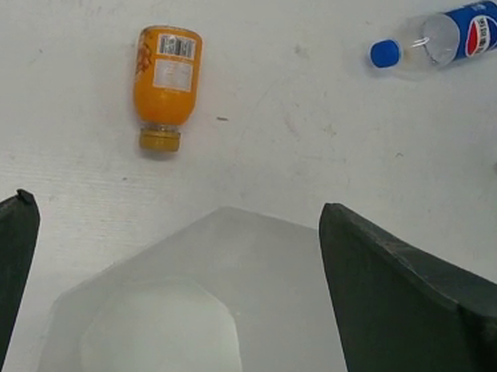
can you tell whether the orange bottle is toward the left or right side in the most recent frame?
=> left
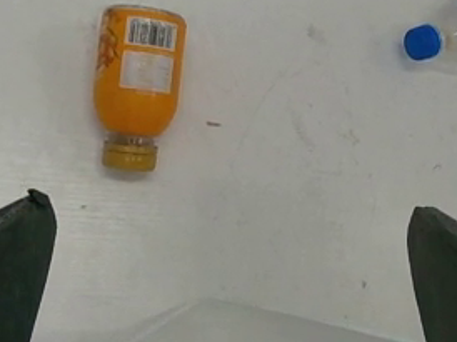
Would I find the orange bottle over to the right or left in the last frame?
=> left
